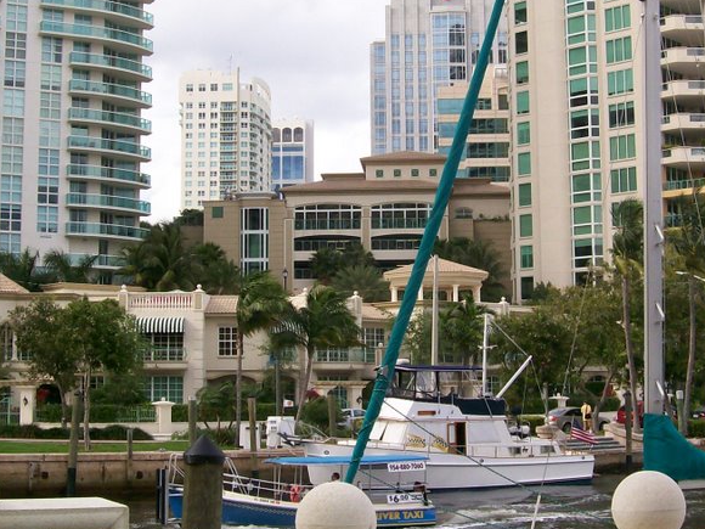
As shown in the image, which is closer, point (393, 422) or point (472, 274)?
point (393, 422)

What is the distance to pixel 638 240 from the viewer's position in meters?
73.2

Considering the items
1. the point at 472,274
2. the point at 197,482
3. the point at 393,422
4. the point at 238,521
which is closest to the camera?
the point at 197,482

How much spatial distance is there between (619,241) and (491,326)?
16.6 m

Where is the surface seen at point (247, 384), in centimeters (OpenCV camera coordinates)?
(-576, 657, 6299)

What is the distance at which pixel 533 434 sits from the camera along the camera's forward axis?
55099 millimetres

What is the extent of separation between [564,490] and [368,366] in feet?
82.4

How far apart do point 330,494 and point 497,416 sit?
35445 millimetres

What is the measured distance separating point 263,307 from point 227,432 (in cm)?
685

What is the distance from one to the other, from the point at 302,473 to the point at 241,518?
135 inches

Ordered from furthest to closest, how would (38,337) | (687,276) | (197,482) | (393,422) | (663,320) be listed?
1. (687,276)
2. (38,337)
3. (393,422)
4. (663,320)
5. (197,482)

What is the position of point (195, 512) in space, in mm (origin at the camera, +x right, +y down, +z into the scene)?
(-1547, 2431, 11329)

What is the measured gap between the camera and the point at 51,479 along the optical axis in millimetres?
40737

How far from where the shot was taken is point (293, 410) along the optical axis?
60.4 meters

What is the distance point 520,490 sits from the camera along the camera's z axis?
42637 mm

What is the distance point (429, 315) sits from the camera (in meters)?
66.4

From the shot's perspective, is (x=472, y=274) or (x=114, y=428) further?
(x=472, y=274)

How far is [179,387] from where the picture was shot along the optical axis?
6225 cm

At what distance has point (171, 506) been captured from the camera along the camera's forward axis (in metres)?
32.5

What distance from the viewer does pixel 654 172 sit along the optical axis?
55.8 ft

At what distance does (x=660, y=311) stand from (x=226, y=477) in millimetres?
21699

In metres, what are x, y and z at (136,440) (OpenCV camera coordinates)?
(-9.33, 7.61, 49.71)

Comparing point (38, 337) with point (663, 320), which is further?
point (38, 337)
